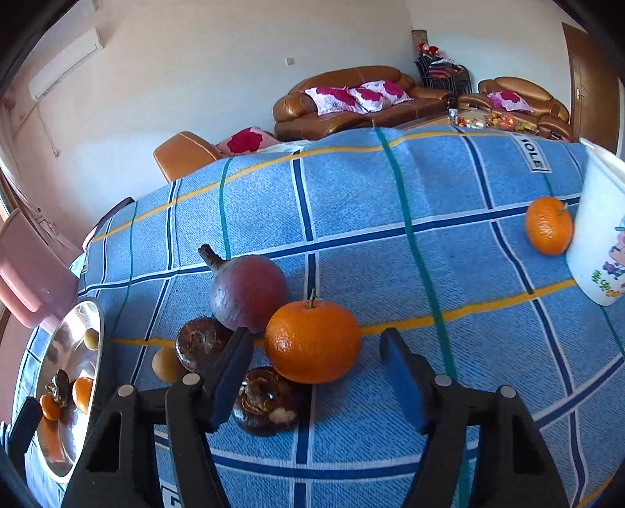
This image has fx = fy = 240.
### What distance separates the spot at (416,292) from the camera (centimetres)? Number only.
14.4

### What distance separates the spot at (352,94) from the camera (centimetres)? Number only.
184.5

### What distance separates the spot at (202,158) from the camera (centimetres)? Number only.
97.7

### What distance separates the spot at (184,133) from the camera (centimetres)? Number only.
108.2

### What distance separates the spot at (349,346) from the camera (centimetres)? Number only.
10.4

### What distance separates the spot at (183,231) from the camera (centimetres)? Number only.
22.1

